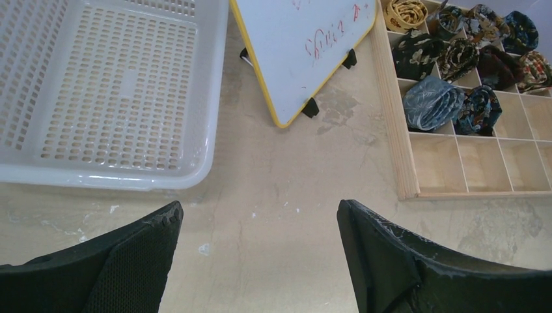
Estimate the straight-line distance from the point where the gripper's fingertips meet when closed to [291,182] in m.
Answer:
0.308

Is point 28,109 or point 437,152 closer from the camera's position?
point 28,109

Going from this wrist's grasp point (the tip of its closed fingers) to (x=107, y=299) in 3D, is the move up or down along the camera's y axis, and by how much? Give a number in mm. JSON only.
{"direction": "down", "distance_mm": 18}

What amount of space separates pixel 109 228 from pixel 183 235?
9.4 centimetres

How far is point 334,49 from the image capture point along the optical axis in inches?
19.35

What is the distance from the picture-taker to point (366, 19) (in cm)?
54.5

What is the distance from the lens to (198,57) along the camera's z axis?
46.1 centimetres

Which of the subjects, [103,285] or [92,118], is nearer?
[103,285]

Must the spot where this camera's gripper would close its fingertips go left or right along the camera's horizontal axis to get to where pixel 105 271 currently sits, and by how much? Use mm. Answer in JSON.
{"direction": "left", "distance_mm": 45}

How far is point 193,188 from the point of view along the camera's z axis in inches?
16.05

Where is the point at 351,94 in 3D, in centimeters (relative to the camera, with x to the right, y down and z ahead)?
(13.8, -12.6, 54.3)

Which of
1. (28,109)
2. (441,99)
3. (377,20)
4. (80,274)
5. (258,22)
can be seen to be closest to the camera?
(80,274)

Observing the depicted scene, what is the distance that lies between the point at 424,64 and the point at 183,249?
1.805ft

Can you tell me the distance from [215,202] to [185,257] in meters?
0.084

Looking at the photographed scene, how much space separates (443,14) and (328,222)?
20.21 inches

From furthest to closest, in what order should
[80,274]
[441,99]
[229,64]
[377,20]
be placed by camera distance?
[377,20] > [441,99] > [229,64] > [80,274]

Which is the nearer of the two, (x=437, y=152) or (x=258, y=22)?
(x=258, y=22)

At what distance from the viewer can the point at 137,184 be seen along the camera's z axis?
0.290 m

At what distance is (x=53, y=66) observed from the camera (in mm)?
392

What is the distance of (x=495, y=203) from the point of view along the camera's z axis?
56.8 cm

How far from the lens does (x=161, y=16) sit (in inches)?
18.38

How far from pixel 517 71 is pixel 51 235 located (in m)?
0.896

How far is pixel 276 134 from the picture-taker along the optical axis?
18.57 inches

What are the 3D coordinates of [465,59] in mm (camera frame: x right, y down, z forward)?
(379, -204, 565)

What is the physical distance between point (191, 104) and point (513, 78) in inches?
26.40

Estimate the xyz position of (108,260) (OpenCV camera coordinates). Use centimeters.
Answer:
(-5.2, 3.1, 8.4)

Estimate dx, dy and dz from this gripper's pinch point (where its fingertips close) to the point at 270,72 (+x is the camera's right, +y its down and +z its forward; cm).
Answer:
(-0.6, -14.3, 23.3)
